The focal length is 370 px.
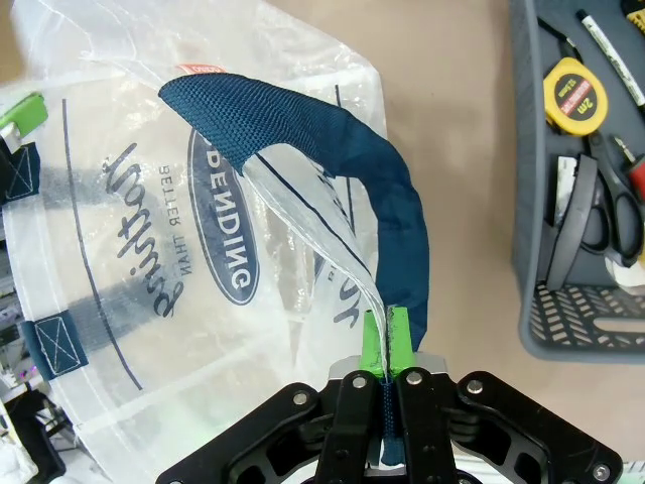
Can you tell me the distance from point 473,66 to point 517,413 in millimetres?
310

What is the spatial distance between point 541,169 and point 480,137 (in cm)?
11.9

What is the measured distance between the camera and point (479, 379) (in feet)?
0.315

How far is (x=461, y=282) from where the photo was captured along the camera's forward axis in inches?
13.45

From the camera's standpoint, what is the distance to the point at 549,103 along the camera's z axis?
25.9 centimetres

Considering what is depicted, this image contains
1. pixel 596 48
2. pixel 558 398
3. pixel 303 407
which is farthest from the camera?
pixel 558 398

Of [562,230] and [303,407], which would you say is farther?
[562,230]

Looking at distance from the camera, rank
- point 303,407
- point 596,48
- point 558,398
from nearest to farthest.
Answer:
point 303,407 < point 596,48 < point 558,398

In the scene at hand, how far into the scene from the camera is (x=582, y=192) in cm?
26.9

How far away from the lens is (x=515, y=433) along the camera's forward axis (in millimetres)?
77

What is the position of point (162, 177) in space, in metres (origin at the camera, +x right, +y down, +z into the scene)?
(-0.125, -0.055, 0.261)

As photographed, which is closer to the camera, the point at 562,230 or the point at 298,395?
the point at 298,395

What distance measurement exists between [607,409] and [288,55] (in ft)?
1.811

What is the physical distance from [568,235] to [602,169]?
2.91 inches

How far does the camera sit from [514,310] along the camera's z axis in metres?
0.334

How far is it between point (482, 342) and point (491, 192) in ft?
0.512

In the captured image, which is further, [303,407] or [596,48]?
[596,48]

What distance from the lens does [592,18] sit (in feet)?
0.761

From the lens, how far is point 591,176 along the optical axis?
0.868 feet

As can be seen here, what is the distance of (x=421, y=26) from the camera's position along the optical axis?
0.289 metres

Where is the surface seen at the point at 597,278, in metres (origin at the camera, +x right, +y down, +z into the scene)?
(0.284, 0.031, 0.302)

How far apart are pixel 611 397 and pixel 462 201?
1.069 ft

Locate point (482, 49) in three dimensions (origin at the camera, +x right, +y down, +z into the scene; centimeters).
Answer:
(14.8, -18.6, 28.2)
